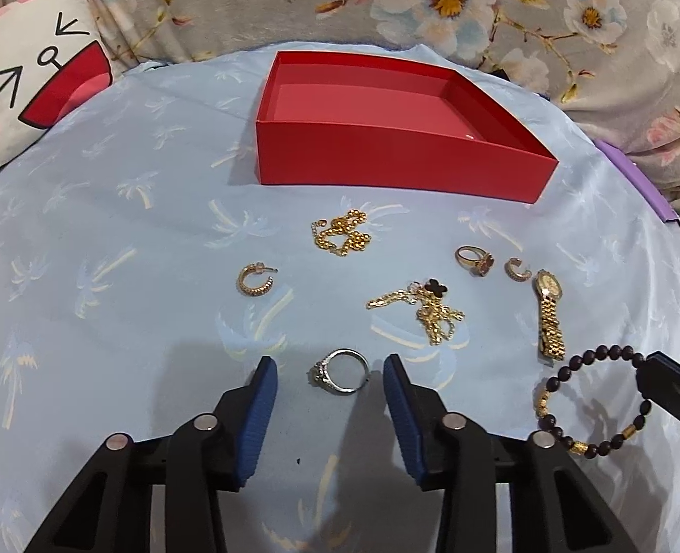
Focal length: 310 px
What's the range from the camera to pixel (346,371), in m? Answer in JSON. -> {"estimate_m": 0.13}
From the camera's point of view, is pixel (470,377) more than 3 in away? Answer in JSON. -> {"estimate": true}
